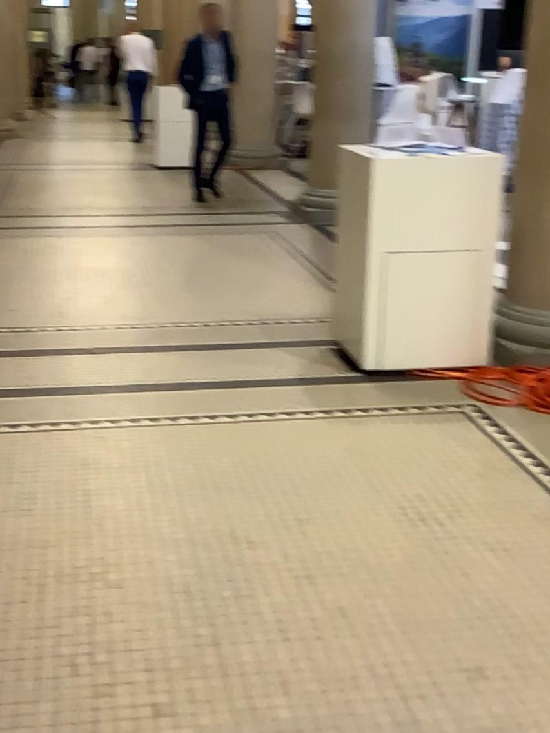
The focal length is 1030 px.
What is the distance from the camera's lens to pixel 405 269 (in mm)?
4639

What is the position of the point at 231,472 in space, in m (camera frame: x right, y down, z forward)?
(-0.15, 0.37, 3.64)

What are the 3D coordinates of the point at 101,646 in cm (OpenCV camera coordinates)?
(-43, 70, 258)

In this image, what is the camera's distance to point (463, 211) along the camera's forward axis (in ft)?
15.2

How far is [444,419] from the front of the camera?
4.20 meters

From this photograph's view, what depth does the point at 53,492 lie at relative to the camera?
343 centimetres

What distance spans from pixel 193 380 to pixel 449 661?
225 centimetres

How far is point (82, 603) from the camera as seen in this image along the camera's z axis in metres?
2.77

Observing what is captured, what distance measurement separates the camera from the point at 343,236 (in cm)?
489

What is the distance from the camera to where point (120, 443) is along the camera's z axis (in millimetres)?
3866

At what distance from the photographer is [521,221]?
479 cm

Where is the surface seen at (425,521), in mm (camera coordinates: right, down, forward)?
(475, 488, 3314)

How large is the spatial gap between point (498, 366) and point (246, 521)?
199 centimetres

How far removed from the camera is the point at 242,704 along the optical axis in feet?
7.81
